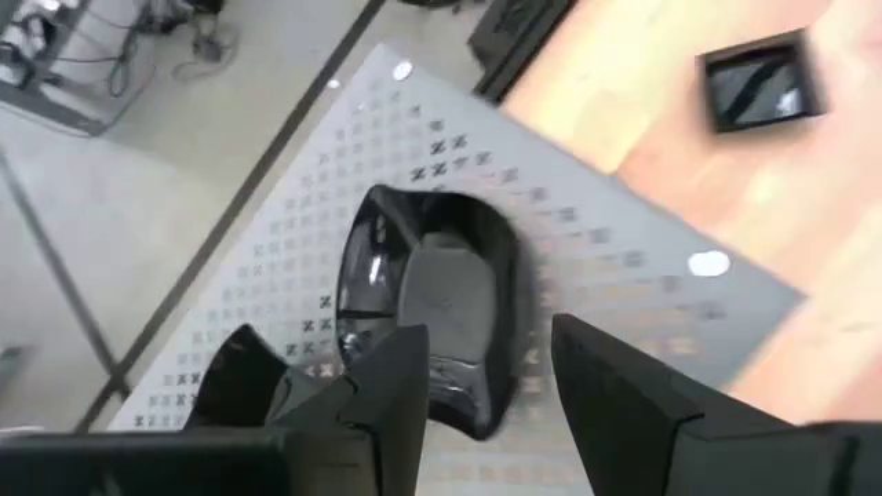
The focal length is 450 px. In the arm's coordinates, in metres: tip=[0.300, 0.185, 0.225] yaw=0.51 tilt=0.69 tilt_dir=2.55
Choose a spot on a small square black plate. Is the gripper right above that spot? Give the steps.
Small square black plate: pixel (761, 91)
Where the gripper would land: (537, 345)
Offset right in the picture ≈ 0.138 m
Offset up in the picture ≈ 0.170 m
Picture right, in the arm's axes = (cos(yaw), sin(yaw)) = (cos(0.51), sin(0.51)) = (0.873, 0.488)
Picture up, in the arm's axes = (-sin(yaw), cos(yaw)) = (-0.488, 0.873)
Move = offset right · picture right + offset up · picture up = 0.138 · (0.873, 0.488) + 0.170 · (-0.488, 0.873) = (0.038, 0.216) m
Goal = tip + move = (0.300, 0.185) + (0.038, 0.216) = (0.338, 0.401) m
Distance to move = √(0.038² + 0.216²) = 0.219 m
Lined up (within 0.02 m)? 0.219 ≥ 0.02, so no
